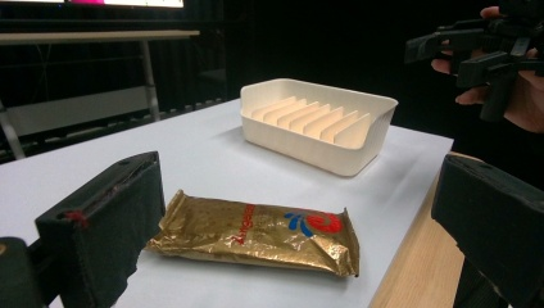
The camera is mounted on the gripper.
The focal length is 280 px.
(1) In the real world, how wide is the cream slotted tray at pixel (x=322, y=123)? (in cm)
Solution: Around 23.8 cm across.
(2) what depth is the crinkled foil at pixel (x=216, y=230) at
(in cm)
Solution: I'd estimate 25.9 cm.
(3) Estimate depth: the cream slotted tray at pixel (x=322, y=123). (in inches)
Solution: 17.3 in.
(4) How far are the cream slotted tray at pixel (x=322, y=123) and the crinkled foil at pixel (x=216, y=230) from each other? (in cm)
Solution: Estimated: 25.3 cm.
